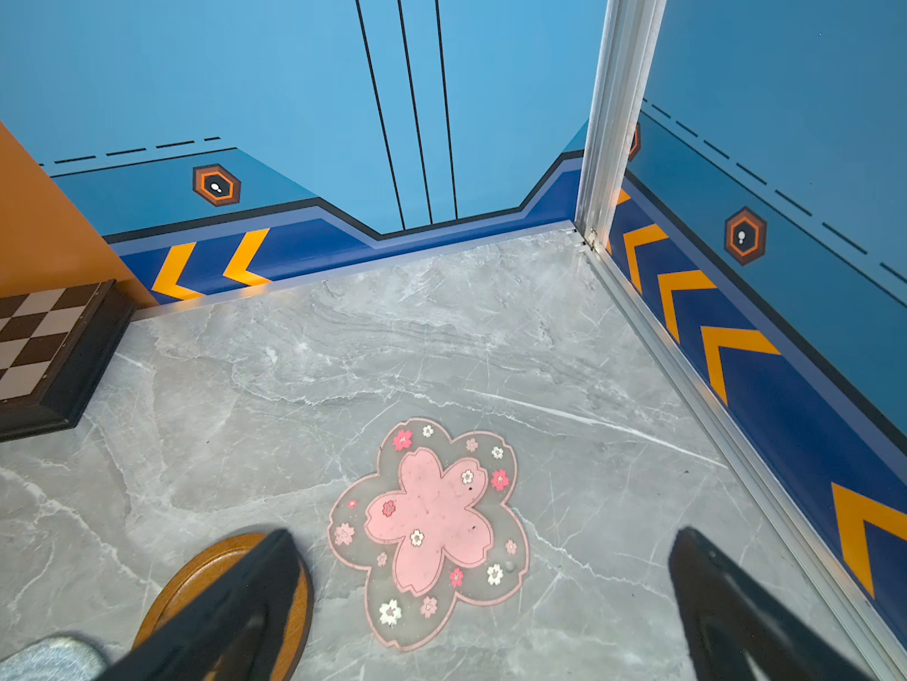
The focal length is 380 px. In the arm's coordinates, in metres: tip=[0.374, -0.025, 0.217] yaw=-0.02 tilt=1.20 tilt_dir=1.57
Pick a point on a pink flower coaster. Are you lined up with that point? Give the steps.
Pink flower coaster: pixel (425, 526)
Where the gripper would land if lowered straight down: (494, 642)
Error right in the picture ≈ -0.051 m
Error up in the picture ≈ 0.067 m
Picture right, in the arm's axes = (cos(yaw), sin(yaw)) = (cos(-0.02), sin(-0.02)) = (1.000, -0.020)
Picture up, in the arm's axes = (-sin(yaw), cos(yaw)) = (0.020, 1.000)
Move = error right × picture right + error up × picture up = -0.051 × (1.000, -0.020) + 0.067 × (0.020, 1.000) = (-0.050, 0.068) m
Goal = tip + move = (0.374, -0.025) + (-0.050, 0.068) = (0.324, 0.043) m
Distance to move = √((-0.050)² + 0.068²) = 0.084 m
Lined up (within 0.02 m)? 0.084 ≥ 0.02, so no
